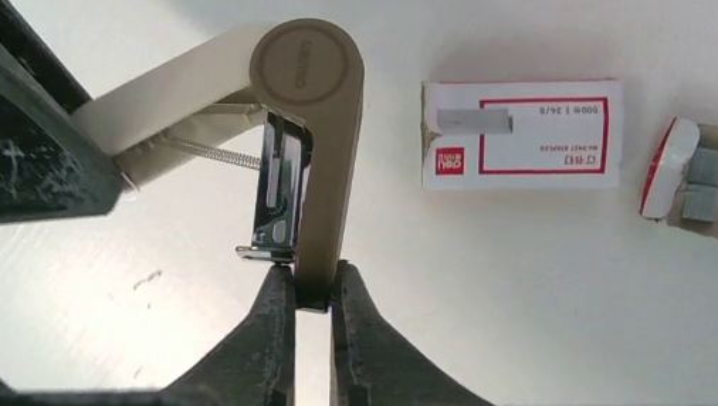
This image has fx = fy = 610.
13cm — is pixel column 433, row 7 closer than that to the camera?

no

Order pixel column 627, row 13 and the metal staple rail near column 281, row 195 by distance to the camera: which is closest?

The metal staple rail near column 281, row 195 is closer.

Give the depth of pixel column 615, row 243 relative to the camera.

The depth is 22.7cm.

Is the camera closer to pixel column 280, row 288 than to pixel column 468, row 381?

yes

